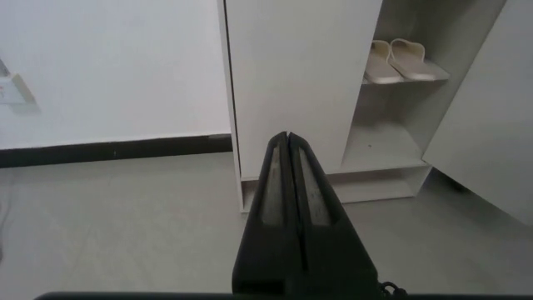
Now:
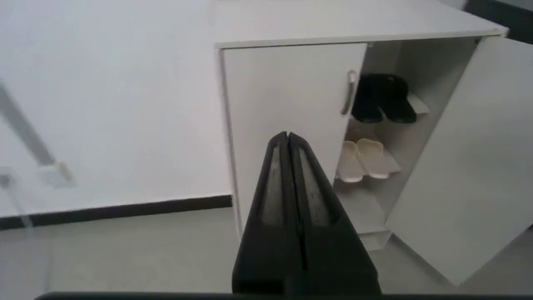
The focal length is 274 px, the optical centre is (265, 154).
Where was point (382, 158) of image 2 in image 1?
[423, 64]
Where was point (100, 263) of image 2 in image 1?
[64, 209]
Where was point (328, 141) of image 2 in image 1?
out of view
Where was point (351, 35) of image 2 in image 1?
out of view
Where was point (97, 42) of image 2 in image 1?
out of view
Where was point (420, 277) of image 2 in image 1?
[469, 231]
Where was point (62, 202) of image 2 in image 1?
[22, 135]
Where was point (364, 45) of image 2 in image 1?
out of view
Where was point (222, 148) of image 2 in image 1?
[217, 62]
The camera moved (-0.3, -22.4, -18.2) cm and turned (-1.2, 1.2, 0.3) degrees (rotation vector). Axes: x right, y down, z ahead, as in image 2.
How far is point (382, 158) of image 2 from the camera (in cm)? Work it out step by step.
Match in image 1: (423, 64)
Lens distortion: small
With the camera's turn undone = (423, 64) rotated by (1.2, -1.2, -0.3) degrees = (416, 58)
Parallax in y = 58 − 158 = -100 px
Pixels from centre = 58 − 154 = -96 px
Depth = (focal length × move down − pixels from centre × move ahead) / parallax = (274 × (-22.4) − (-96) × (-18.2)) / (-100) = (-6137.6 − 1747.2) / (-100) = -7884.8 / (-100) = 78.8 cm
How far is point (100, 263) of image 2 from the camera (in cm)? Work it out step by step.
Match in image 1: (64, 209)
Lens distortion: small
With the camera's turn undone = (64, 209) rotated by (1.2, -1.2, -0.3) degrees = (56, 205)
Parallax in y = 205 − 263 = -58 px
Pixels from centre = 205 − 154 = 51 px
Depth = (focal length × move down − pixels from centre × move ahead) / parallax = (274 × (-22.4) − 51 × (-18.2)) / (-58) = (-6137.6 − (-928.2)) / (-58) = -5209.4 / (-58) = 89.8 cm
